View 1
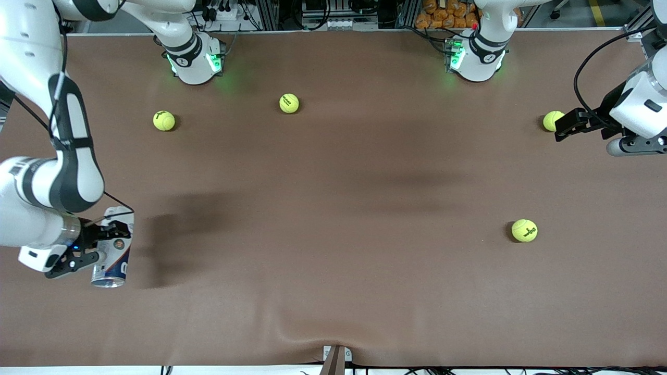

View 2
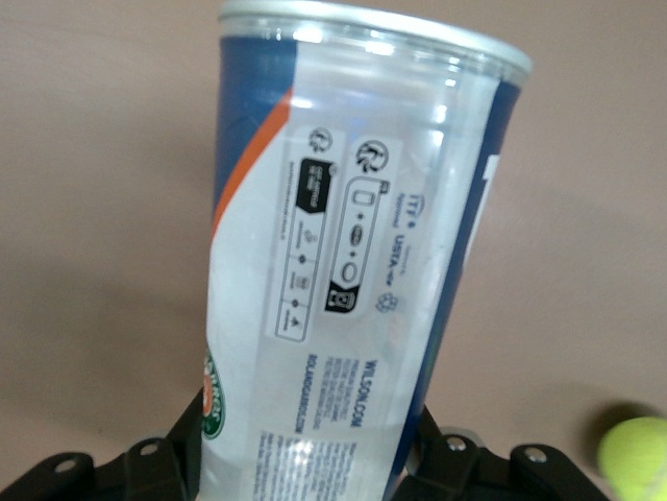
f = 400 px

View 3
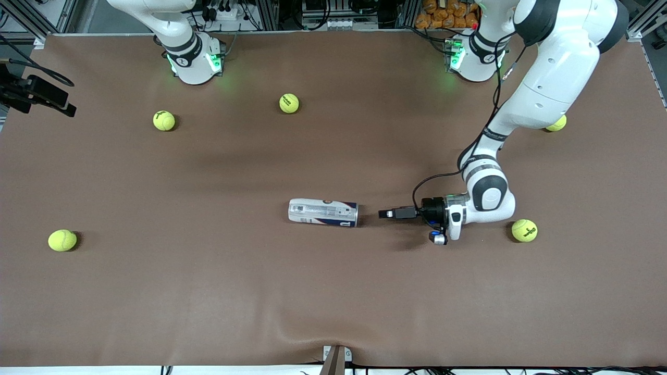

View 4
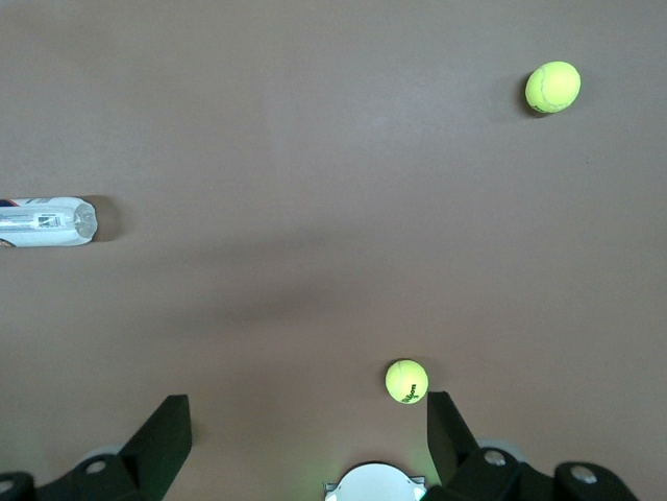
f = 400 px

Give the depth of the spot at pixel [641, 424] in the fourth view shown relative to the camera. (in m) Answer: 0.694
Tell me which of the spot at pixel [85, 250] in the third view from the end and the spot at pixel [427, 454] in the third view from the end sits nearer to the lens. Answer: spot at pixel [427, 454] in the third view from the end
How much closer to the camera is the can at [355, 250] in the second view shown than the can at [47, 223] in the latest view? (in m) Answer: 0.497
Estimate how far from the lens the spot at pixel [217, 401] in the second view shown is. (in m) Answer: 0.107
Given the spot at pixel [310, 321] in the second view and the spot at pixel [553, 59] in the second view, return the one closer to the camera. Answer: spot at pixel [310, 321] in the second view
